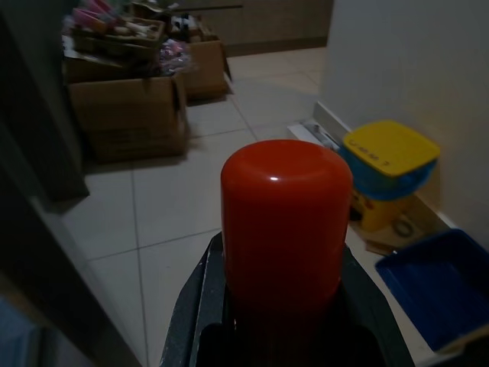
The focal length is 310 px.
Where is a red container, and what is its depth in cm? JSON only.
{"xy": [286, 189], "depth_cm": 5.9}
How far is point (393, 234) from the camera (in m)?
0.992
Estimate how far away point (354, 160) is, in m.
0.906
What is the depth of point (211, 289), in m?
0.069
